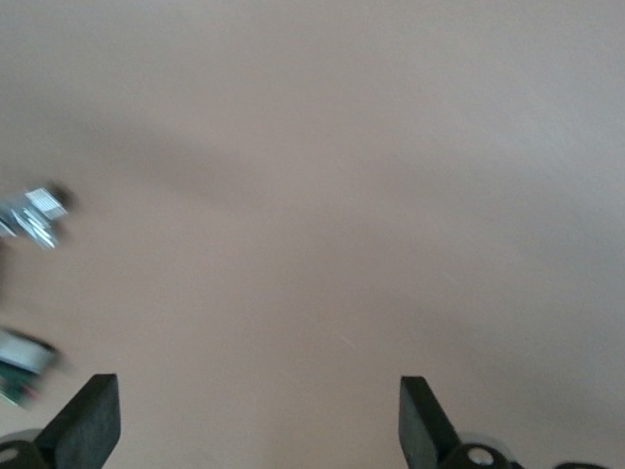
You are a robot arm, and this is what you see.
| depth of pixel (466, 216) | 14 in |
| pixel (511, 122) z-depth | 13 in |
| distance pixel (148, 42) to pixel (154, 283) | 7 in |
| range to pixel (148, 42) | 13 in |
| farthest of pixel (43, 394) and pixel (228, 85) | pixel (43, 394) |
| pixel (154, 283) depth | 15 in |
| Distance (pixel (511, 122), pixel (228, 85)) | 8 in |
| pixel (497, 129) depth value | 13 in |
